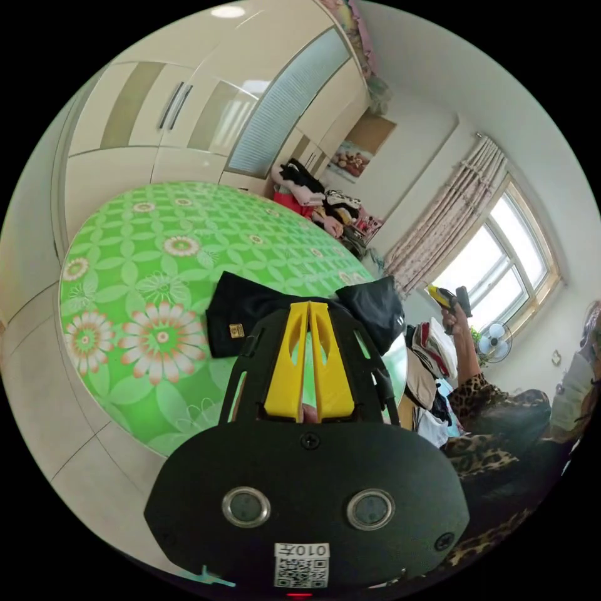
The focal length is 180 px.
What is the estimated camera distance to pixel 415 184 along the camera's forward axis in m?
1.464

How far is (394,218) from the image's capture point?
1.746 metres

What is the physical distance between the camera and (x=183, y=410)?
0.147 m

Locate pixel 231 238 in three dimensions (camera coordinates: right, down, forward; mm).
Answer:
(-181, -177, 414)

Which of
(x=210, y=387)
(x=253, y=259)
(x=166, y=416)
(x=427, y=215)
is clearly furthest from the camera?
(x=427, y=215)

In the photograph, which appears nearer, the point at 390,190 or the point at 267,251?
the point at 267,251

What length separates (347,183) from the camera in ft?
6.079

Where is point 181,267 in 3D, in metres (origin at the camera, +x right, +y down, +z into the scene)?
(-0.217, -0.071, 0.268)

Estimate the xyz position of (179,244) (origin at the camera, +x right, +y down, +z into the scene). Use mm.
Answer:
(-255, -130, 300)

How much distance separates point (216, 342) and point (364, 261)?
1907 mm

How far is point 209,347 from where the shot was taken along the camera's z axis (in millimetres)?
214

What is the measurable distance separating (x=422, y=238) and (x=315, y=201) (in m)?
1.197

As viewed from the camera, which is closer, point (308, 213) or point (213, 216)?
point (213, 216)

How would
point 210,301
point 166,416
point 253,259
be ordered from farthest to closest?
point 253,259 > point 210,301 > point 166,416

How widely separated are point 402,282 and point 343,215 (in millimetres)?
1018

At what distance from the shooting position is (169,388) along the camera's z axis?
153 millimetres

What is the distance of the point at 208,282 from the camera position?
0.929ft

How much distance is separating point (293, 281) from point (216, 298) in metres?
0.212

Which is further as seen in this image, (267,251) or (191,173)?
(191,173)

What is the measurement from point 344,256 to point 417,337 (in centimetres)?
87.0

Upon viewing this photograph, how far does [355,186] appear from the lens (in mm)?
1840

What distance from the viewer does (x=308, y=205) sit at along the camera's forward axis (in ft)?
4.203

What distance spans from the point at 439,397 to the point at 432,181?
7.005ft
